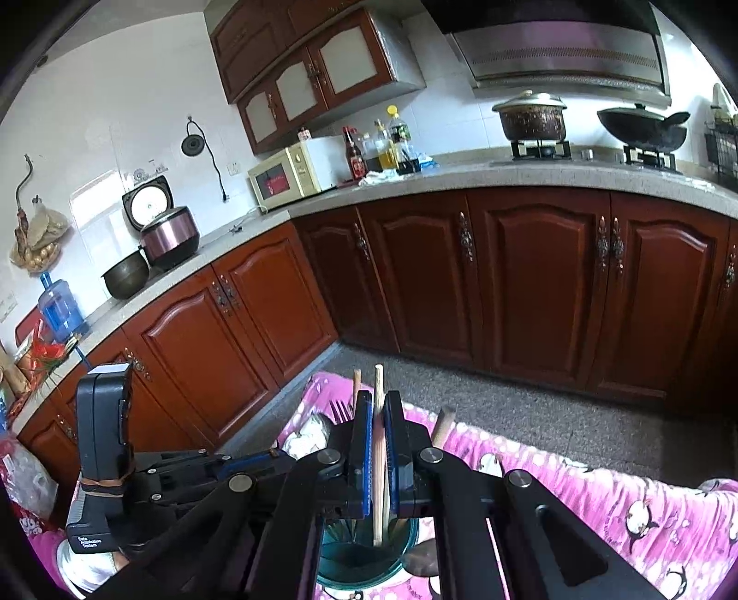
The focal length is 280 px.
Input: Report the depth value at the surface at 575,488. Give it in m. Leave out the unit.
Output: 0.200
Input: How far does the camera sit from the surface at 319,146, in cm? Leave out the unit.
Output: 117.9
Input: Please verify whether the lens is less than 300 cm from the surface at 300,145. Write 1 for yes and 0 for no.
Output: 1
